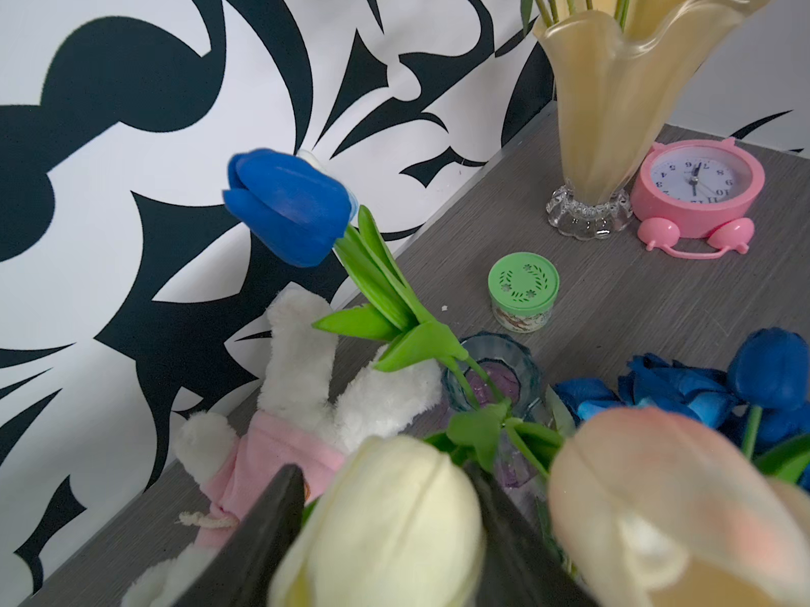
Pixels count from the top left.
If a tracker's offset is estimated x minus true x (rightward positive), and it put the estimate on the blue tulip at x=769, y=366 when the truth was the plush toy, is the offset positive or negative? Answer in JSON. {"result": "positive"}
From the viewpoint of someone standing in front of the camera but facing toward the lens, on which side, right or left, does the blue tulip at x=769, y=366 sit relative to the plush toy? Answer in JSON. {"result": "left"}
